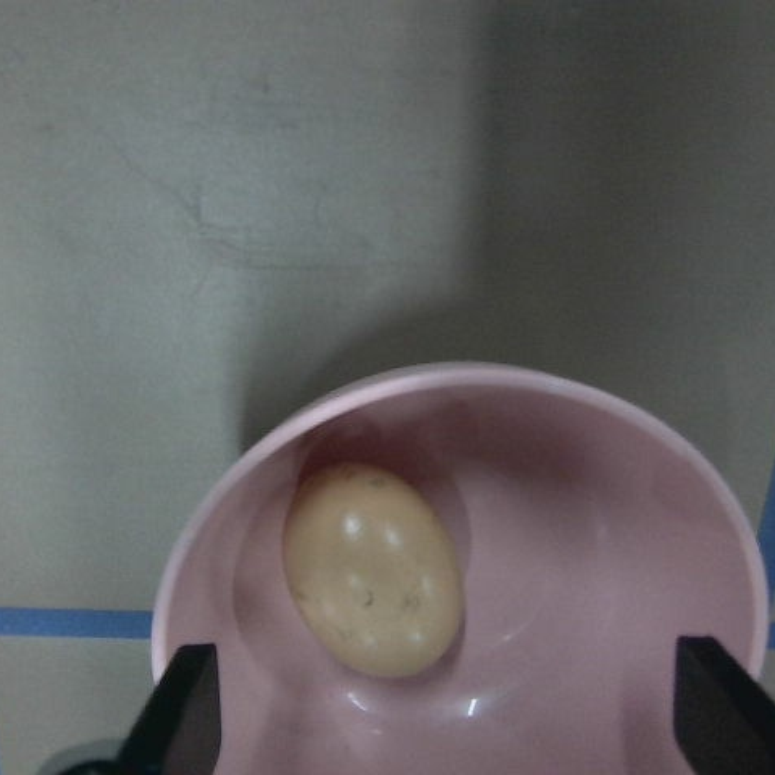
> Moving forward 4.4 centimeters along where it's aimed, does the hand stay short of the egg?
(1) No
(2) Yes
(1)
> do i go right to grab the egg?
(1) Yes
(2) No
(2)
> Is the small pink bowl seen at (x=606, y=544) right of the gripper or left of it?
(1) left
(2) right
(2)
